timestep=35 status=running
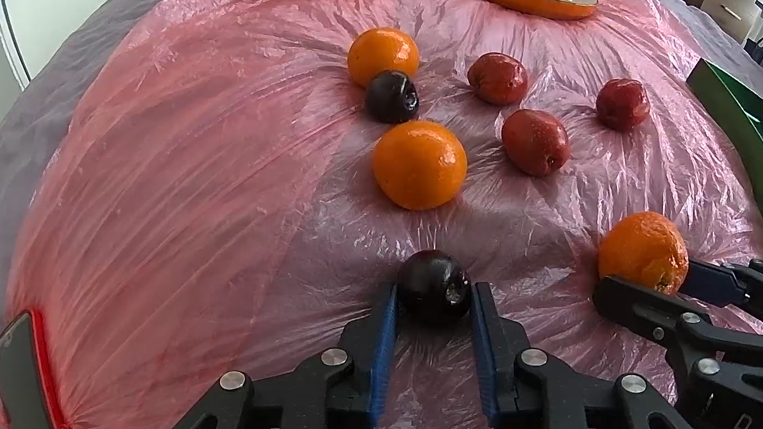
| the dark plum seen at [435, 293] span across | 0.024 metres. |
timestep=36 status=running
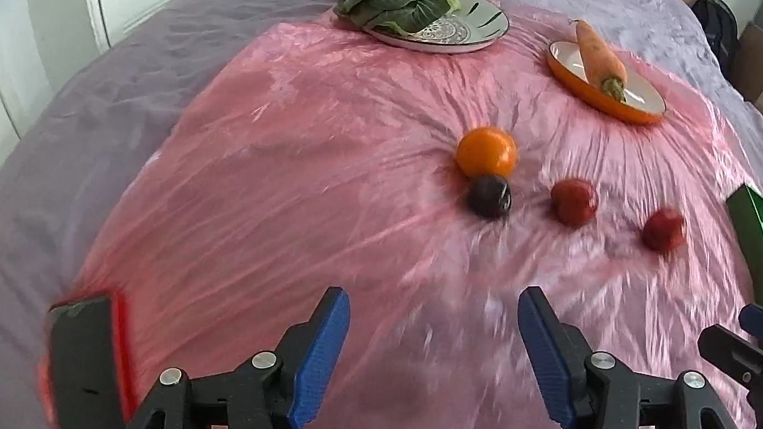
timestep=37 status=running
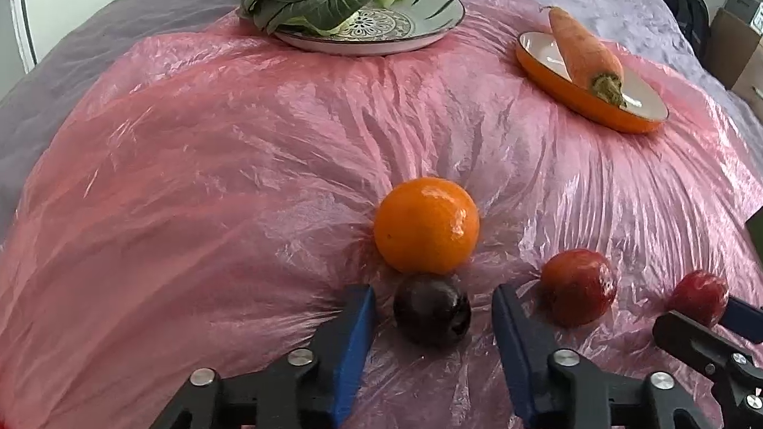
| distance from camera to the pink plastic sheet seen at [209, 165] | 0.118 metres. |
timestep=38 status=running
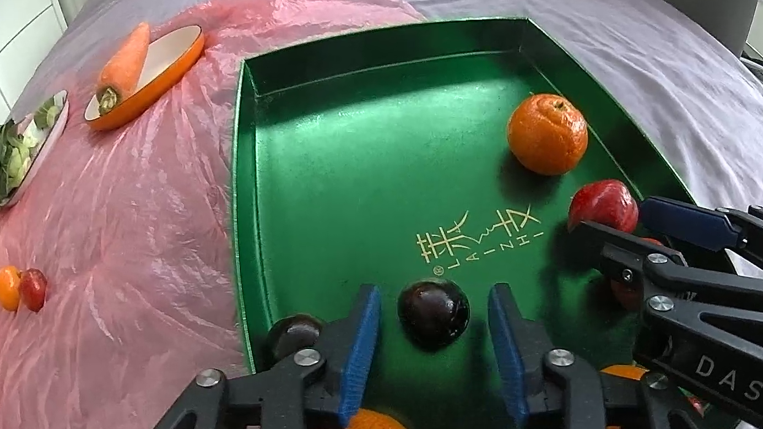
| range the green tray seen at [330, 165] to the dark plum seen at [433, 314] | 0.101 metres. |
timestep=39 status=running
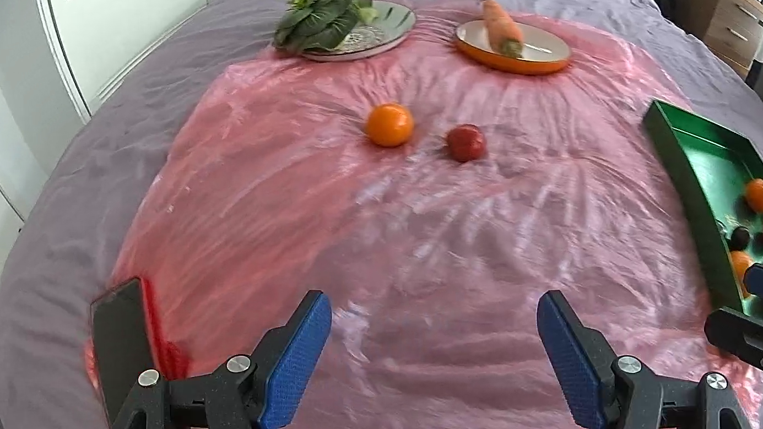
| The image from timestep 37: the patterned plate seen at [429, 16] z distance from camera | 0.296 metres. |
